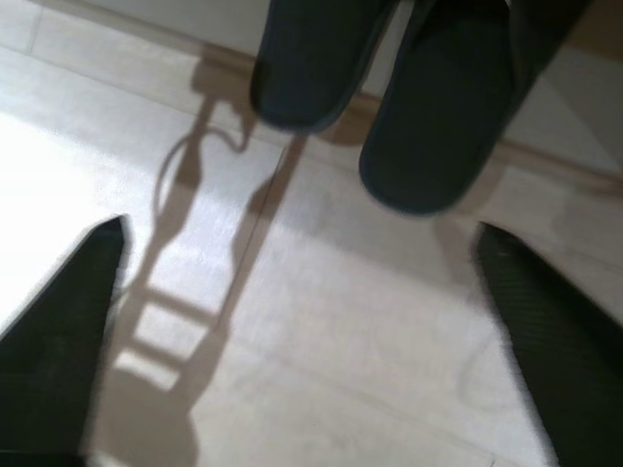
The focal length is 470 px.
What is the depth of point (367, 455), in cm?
45.3
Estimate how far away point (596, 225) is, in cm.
39.3
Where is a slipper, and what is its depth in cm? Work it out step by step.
Location: (326, 21)
Opposite edges: (261, 40), (367, 65)
Size in pixels = √((367 − 261)² + (65 − 40)²) = 109 px
True size ≈ 8.2 cm
Distance = focal length × true size / size in pixels = 470 × 8.2 / 109 = 35.4 cm
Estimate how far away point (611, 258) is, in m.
0.392
